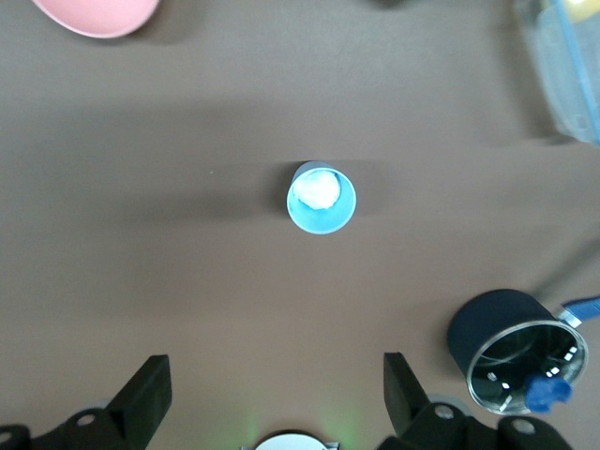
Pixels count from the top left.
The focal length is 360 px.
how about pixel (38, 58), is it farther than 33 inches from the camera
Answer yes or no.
no
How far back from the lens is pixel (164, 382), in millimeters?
145 millimeters or so.
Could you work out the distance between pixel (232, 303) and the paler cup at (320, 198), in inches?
They're about 8.2 inches apart.
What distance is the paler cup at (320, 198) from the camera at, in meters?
The camera is 0.473 meters from the paler cup at (320, 198).
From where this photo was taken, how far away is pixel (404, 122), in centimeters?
It's roughly 44.9 centimeters from the lens.
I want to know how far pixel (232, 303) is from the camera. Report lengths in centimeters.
Looks like 54.1 centimeters.
